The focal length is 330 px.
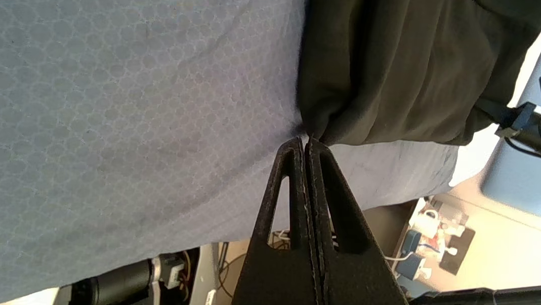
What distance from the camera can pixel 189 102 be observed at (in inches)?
7.49

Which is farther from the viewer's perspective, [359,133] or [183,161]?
[359,133]

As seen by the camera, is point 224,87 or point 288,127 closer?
point 224,87

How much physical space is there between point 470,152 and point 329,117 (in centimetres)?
113.1

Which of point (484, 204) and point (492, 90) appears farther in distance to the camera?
point (484, 204)

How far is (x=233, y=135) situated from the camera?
0.229m

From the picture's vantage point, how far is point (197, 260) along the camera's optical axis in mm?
791

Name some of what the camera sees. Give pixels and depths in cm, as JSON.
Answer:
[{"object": "sheet", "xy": [101, 101], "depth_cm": 15.3}]

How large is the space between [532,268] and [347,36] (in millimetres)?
1659

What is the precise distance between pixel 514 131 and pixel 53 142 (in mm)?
661

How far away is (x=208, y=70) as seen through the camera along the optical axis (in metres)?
0.193

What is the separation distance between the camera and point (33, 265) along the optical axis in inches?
6.73

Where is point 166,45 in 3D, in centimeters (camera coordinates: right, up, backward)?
(-5.3, 5.4, -16.7)

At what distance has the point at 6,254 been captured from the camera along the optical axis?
6.18 inches

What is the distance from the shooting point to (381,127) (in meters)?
0.342

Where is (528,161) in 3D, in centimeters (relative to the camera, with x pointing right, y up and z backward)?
(107.8, -3.7, -133.8)

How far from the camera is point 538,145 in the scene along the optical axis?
543 millimetres

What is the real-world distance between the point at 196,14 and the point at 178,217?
129 mm
